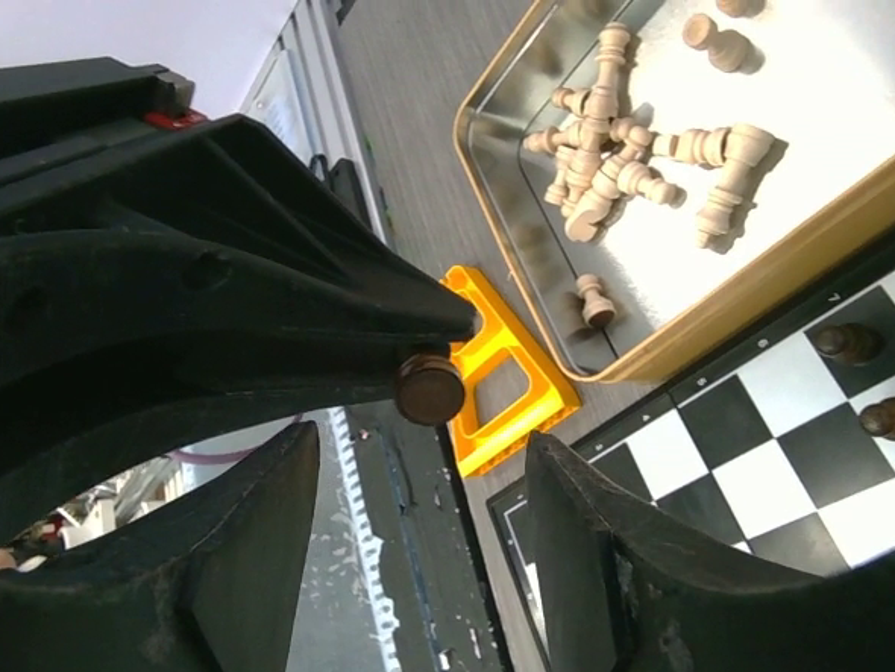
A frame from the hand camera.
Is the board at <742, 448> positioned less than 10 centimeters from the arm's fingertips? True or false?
false
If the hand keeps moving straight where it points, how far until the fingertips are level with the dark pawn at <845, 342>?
7.8 centimeters
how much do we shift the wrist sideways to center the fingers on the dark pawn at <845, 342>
right: 15.6 centimeters
